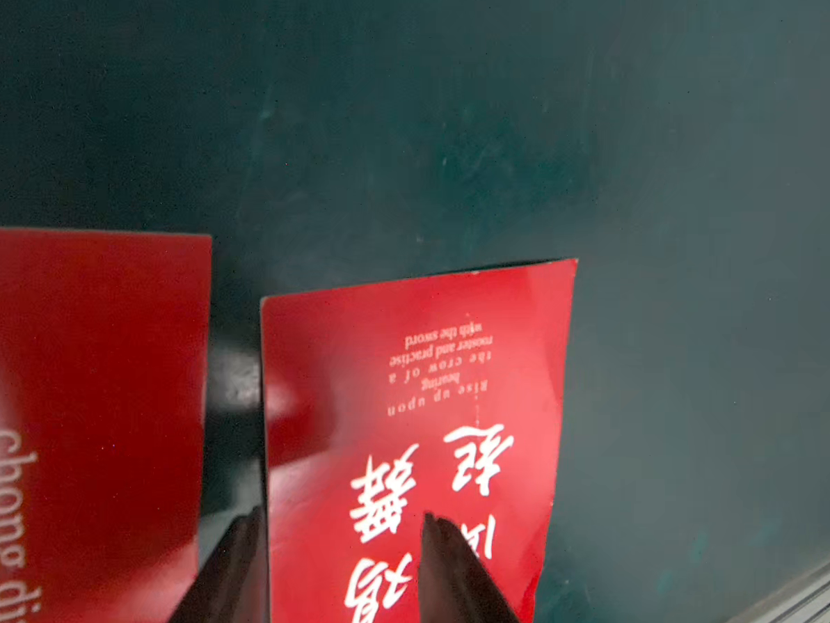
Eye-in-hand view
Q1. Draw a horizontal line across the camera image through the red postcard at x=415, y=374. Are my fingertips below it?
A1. Yes.

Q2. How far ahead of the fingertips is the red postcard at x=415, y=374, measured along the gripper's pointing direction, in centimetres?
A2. About 3.5 centimetres.

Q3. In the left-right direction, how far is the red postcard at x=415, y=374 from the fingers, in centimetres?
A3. 1.7 centimetres to the right.

